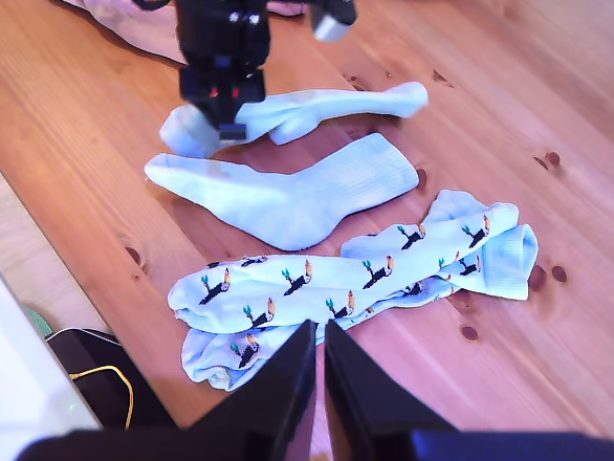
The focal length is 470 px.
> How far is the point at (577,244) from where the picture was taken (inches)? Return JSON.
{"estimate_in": 17.3}
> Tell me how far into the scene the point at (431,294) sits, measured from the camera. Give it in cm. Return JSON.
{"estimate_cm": 38.7}
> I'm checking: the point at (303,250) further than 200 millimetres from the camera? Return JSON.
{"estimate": true}
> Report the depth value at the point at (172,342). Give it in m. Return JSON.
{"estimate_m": 0.355}
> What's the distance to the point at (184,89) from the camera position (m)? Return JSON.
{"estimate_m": 0.340}
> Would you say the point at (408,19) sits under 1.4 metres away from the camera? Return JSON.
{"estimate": true}
